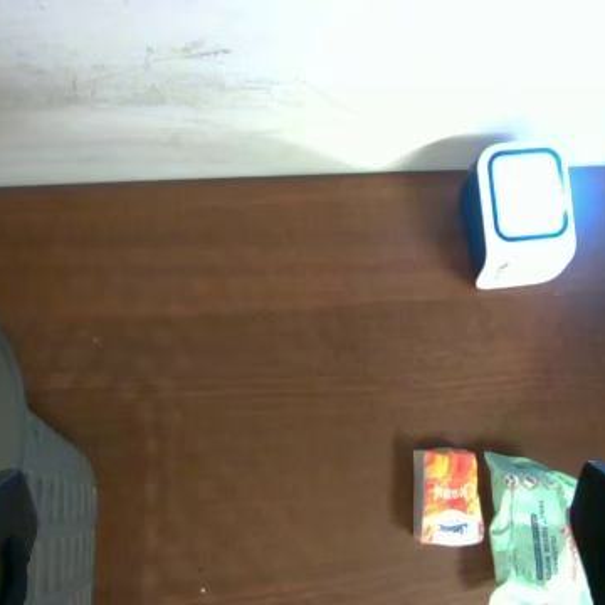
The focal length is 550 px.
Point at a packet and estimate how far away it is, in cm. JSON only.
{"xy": [449, 526], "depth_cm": 45.5}
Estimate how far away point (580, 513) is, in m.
0.094
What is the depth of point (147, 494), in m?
0.476
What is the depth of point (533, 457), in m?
0.505
